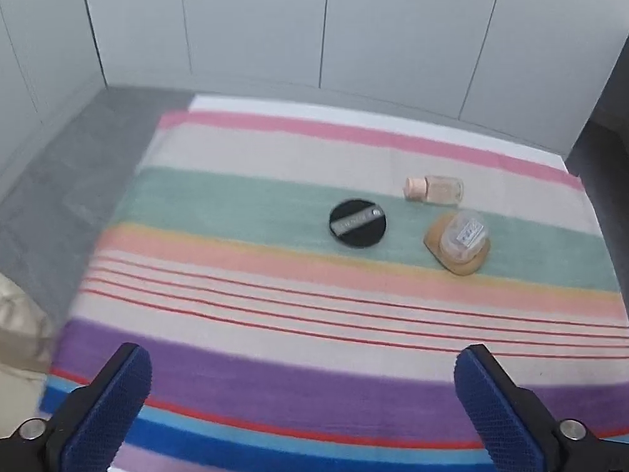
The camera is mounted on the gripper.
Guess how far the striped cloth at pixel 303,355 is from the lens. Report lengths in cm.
28.9 cm
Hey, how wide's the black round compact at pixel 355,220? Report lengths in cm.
5.5 cm
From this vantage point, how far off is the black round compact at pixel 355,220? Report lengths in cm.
35.5 cm
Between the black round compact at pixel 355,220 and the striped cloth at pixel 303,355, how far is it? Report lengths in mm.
135 mm
